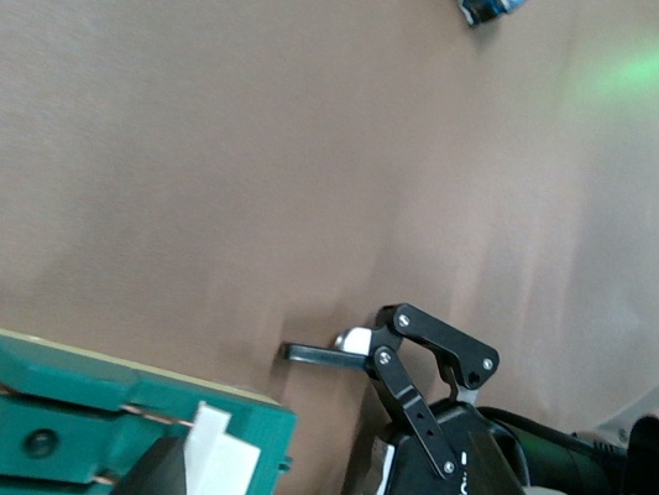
Camera-to-surface at <123, 12> range, in inches?
approximately 7.6in
i need the depth for the surface at <14, 405>
Measure in inches.
approximately 5.2in
Please determine how far apart the surface at <14, 405> and the surface at <146, 229> are. Measure in inches.
approximately 3.3in
Distance of the surface at <556, 93> from the lens, in inches?
approximately 13.5in
I'd like to know the distance between the surface at <123, 12> and the surface at <382, 449>. Measure in inches.
approximately 7.8in
The surface at <592, 229> is how far from the camera, in inches?
approximately 14.4in
Depth of the surface at <146, 229> from the viewer, in inches?
approximately 7.7in
